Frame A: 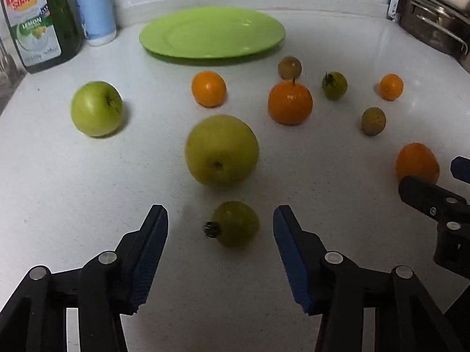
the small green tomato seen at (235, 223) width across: 2.8 cm
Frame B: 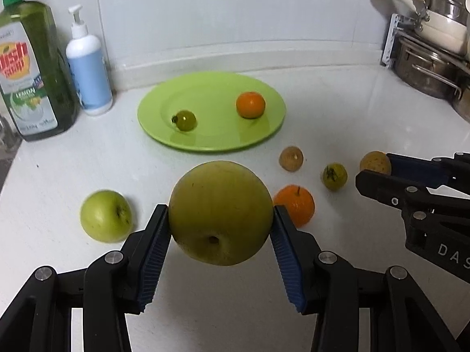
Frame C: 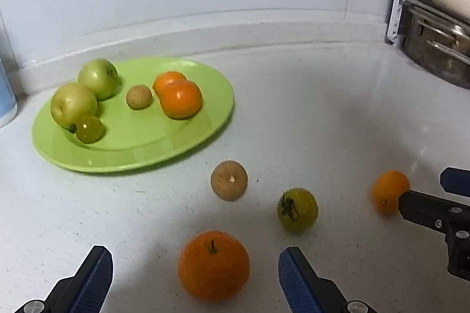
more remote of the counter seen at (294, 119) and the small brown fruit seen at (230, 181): the counter
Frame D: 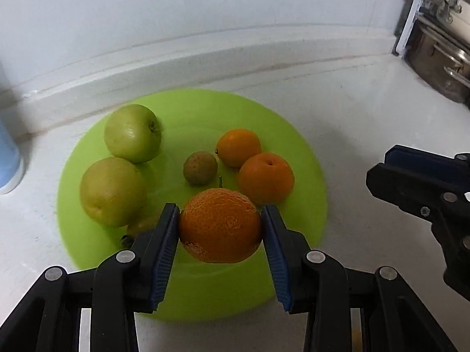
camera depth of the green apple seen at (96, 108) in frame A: 18.9 cm
